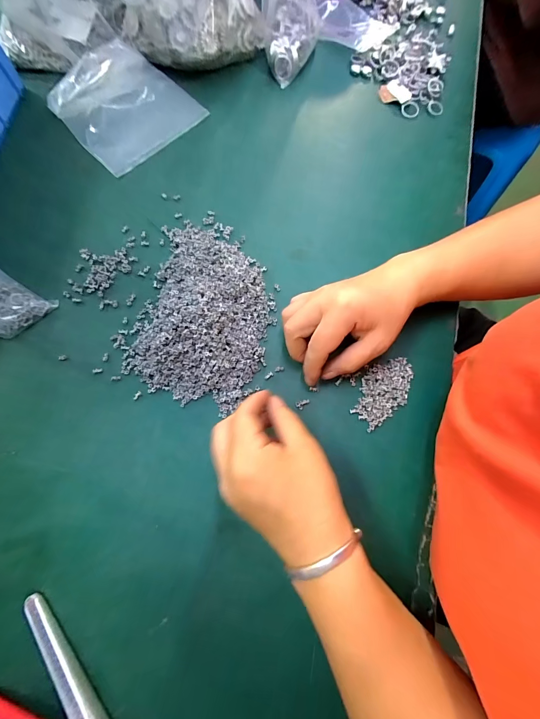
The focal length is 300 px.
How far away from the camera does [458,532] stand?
0.199 m

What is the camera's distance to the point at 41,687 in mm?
219

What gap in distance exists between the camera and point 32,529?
247 mm

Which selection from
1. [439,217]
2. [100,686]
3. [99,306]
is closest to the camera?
[100,686]

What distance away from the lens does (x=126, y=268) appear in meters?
0.324

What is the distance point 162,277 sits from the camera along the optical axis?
0.319 metres

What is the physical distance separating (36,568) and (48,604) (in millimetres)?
29

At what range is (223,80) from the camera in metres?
0.407

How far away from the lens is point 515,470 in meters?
0.176

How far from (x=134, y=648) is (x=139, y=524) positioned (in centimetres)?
8.6

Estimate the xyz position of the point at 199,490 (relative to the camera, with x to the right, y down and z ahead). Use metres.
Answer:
(-0.062, 0.116, 0.264)

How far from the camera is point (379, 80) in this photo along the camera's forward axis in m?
0.398

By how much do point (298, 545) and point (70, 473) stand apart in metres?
0.207

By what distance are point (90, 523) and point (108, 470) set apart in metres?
0.042

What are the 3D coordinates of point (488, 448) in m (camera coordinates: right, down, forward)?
(0.143, 0.058, 0.196)

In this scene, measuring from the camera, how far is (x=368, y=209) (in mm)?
356

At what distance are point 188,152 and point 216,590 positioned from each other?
0.464 metres

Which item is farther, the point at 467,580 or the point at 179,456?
the point at 179,456

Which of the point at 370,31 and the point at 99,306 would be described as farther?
the point at 370,31

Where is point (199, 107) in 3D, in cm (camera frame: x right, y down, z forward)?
(-9.2, -32.9, 39.1)

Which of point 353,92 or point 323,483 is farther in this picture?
point 353,92

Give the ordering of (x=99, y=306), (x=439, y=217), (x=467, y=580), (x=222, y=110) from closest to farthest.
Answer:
(x=467, y=580)
(x=99, y=306)
(x=439, y=217)
(x=222, y=110)

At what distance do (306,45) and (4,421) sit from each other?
569mm
